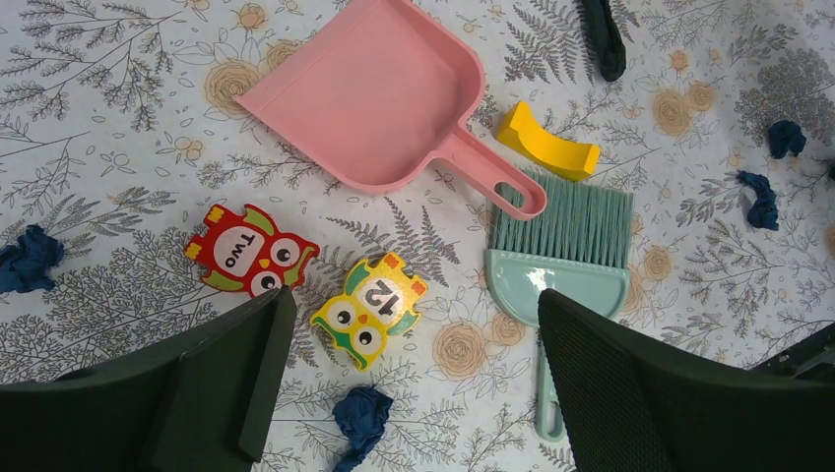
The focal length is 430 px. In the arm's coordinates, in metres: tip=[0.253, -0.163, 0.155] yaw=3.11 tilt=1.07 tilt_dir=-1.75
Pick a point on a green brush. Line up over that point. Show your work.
Green brush: pixel (560, 251)
Going straight down, the gripper lands at: (364, 303)
Offset right in the image ≈ 0.152 m
Offset up in the image ≈ 0.042 m
Image right, in the arm's axes = (cos(yaw), sin(yaw)) = (cos(3.11), sin(3.11)) = (-1.000, 0.032)
Image up, in the arm's axes = (-sin(yaw), cos(yaw)) = (-0.032, -1.000)
Move = offset right · image right + offset up · image up = 0.152 · (-1.000, 0.032) + 0.042 · (-0.032, -1.000) = (-0.153, -0.037) m
Goal = tip + move = (0.253, -0.163) + (-0.153, -0.037) = (0.100, -0.200) m
Length of the move = √((-0.153)² + (-0.037)²) = 0.157 m
Already lined up (within 0.02 m)? 0.157 ≥ 0.02, so no
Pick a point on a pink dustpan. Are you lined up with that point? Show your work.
Pink dustpan: pixel (369, 98)
Going straight down, the gripper lands at: (364, 303)
Offset right in the image ≈ 0.001 m
Offset up in the image ≈ 0.148 m
Image right, in the arm's axes = (cos(yaw), sin(yaw)) = (cos(3.11), sin(3.11)) = (-1.000, 0.032)
Image up, in the arm's axes = (-sin(yaw), cos(yaw)) = (-0.032, -1.000)
Move = offset right · image right + offset up · image up = 0.001 · (-1.000, 0.032) + 0.148 · (-0.032, -1.000) = (-0.006, -0.148) m
Goal = tip + move = (0.253, -0.163) + (-0.006, -0.148) = (0.247, -0.311) m
Length of the move = √((-0.006)² + (-0.148)²) = 0.148 m
Lined up (within 0.02 m)? 0.148 ≥ 0.02, so no
